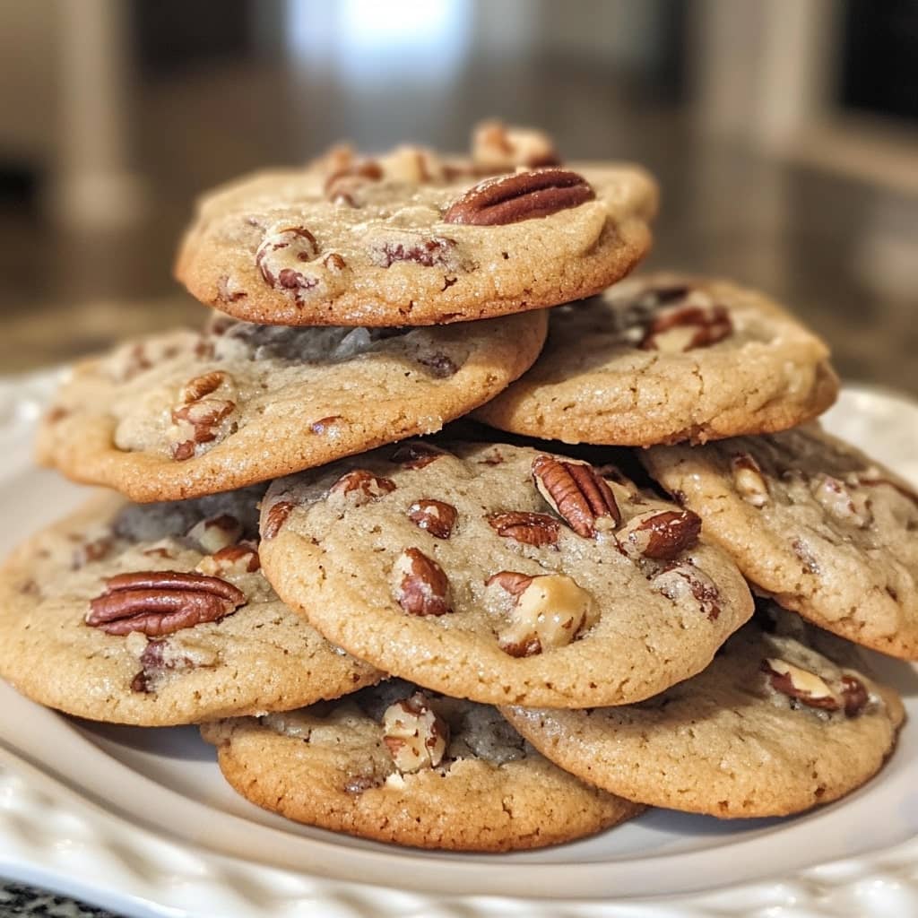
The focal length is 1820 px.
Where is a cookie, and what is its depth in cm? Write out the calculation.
Pixel: (270, 400)
Edges: (38, 441), (538, 352)
Span in pixels = √((538 - 38)² + (441 - 352)²) = 508 px
Physical span ≈ 8.6 cm
Depth = focal length × physical span / span in pixels = 1820 × 8.6 / 508 = 30.8 cm
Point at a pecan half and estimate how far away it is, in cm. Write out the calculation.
Pixel: (160, 602)
Edges: (89, 610), (243, 595)
Span in pixels = √((243 - 89)² + (610 - 595)²) = 155 px
Physical span ≈ 2.6 cm
Depth = focal length × physical span / span in pixels = 1820 × 2.6 / 155 = 30.5 cm
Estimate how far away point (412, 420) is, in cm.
29.4
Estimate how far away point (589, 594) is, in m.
0.286
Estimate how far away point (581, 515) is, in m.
0.298
